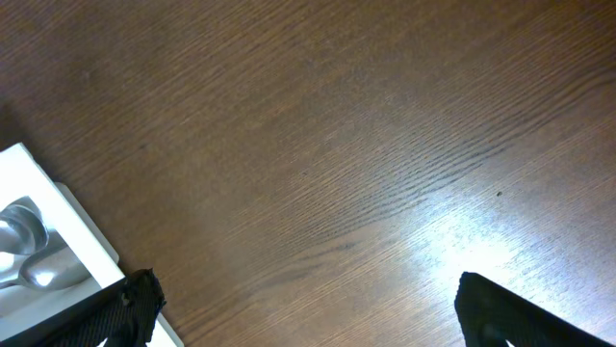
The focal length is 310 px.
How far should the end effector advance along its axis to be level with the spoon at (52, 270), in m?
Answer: 0.120 m
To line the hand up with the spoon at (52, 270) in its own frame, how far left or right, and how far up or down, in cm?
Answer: Left 20.4 cm and down 10.3 cm
